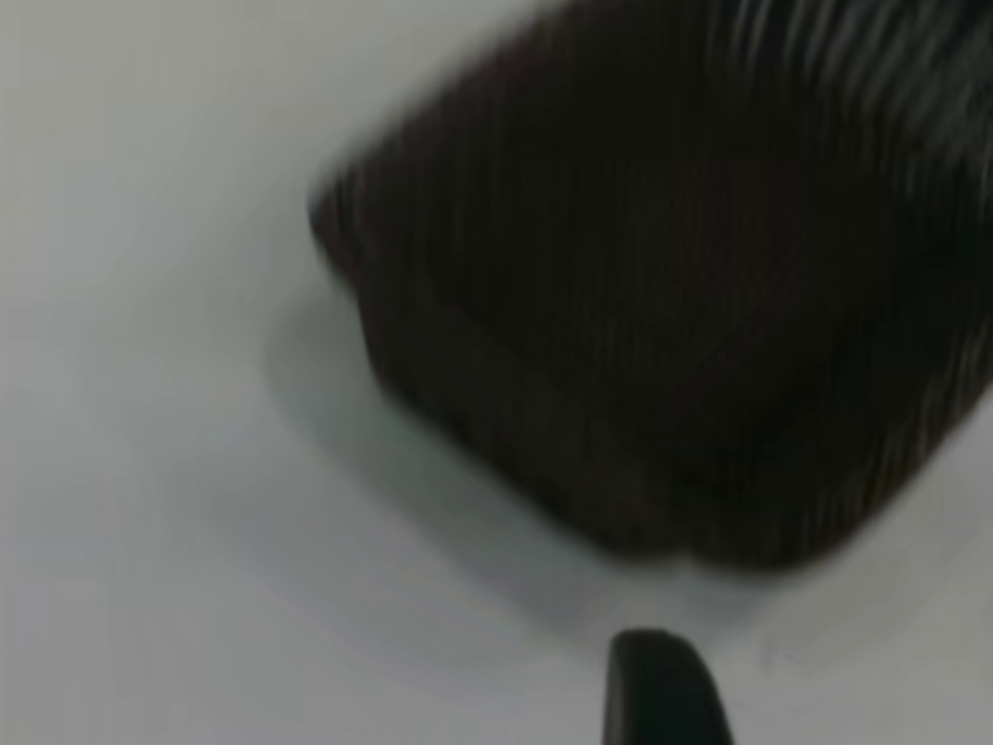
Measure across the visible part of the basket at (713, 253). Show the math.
Real size ≈ 19.8 cm
Edge pixels: (515, 33), (979, 400)
Size in pixels = √((979 − 515)² + (400 − 33)²) = 592 px
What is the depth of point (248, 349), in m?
0.505
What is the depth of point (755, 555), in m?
0.383
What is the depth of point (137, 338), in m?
0.502
